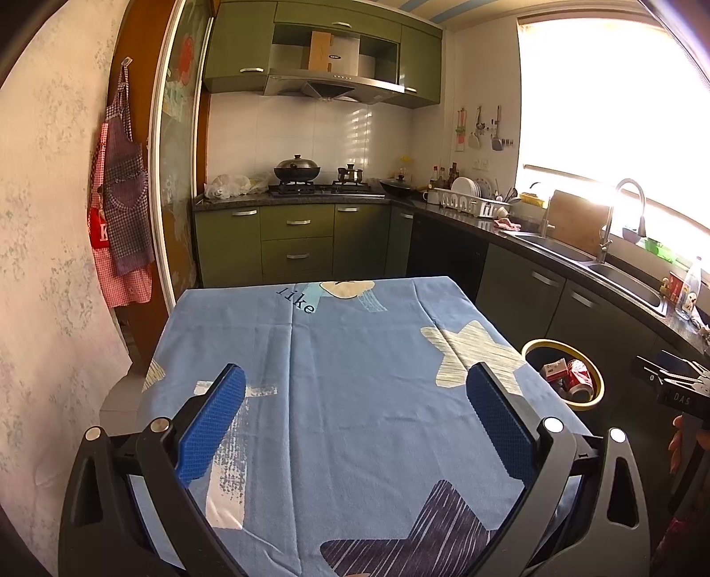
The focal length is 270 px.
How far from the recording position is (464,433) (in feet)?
0.919

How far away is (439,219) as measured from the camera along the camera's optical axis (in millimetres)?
1338

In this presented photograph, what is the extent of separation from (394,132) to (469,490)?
2.462 metres

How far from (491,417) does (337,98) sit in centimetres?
229.0

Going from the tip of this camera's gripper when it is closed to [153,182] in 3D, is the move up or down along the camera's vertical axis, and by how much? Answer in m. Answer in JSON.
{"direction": "up", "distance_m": 0.424}

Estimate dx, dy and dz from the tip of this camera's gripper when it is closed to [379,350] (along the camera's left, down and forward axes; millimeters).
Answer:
(-43, 57, 296)

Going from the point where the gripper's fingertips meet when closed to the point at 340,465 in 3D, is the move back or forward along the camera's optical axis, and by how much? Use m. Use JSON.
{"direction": "forward", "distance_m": 0.112}

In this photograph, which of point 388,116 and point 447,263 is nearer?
point 447,263

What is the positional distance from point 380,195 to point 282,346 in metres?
1.578

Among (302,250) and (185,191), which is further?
(302,250)

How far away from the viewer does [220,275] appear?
5.096 feet

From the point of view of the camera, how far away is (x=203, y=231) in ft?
4.619

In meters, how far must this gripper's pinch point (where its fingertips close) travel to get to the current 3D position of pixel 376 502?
0.181

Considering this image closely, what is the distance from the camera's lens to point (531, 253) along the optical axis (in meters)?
0.847

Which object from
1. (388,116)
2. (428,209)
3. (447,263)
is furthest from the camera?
(388,116)

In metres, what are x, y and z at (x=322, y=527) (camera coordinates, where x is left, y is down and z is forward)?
(0.027, 0.209, 0.176)

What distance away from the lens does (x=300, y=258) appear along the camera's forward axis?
5.591 feet

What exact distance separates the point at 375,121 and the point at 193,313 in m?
2.168

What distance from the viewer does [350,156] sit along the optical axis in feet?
6.662

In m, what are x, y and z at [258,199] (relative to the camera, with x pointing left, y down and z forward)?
(0.561, -0.558, 1.496)

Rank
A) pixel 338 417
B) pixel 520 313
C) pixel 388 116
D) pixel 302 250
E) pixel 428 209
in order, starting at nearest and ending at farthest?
pixel 338 417 < pixel 520 313 < pixel 428 209 < pixel 302 250 < pixel 388 116

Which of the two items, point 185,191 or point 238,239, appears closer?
point 185,191

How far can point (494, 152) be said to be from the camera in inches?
57.39

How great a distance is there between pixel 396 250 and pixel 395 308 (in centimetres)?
128.4

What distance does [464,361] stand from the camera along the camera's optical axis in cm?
40.4

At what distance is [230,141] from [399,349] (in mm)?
1978

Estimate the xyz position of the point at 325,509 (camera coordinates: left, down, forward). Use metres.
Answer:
(0.024, 0.201, 0.194)
